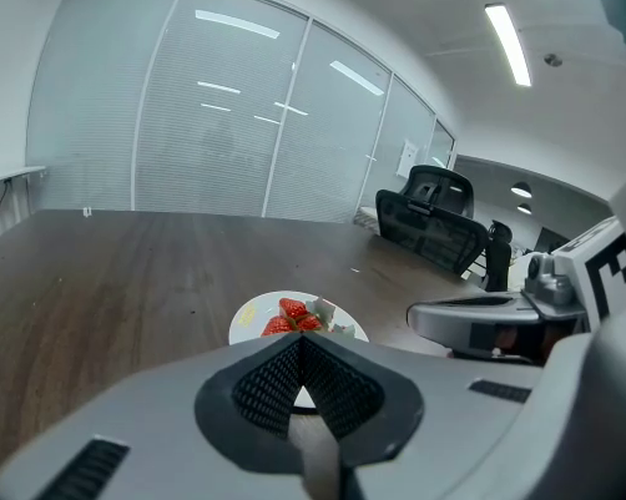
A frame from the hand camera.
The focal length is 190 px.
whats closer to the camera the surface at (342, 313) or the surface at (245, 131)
The surface at (342, 313)
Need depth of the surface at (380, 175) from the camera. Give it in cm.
203.7 centimetres
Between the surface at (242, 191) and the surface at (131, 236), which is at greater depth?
The surface at (242, 191)
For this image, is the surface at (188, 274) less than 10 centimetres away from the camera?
No
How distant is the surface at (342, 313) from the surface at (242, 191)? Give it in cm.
146.2 centimetres
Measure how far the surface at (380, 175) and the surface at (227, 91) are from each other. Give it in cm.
176.5 centimetres
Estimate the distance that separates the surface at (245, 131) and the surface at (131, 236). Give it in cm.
132.8 centimetres
